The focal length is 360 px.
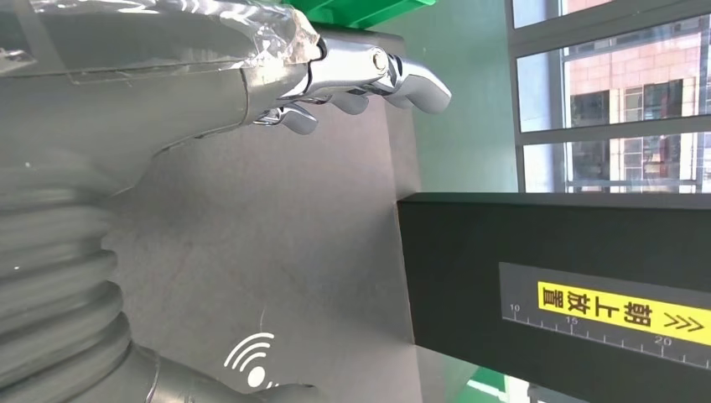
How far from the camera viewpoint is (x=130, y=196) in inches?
6.38

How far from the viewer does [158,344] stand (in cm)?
17.4
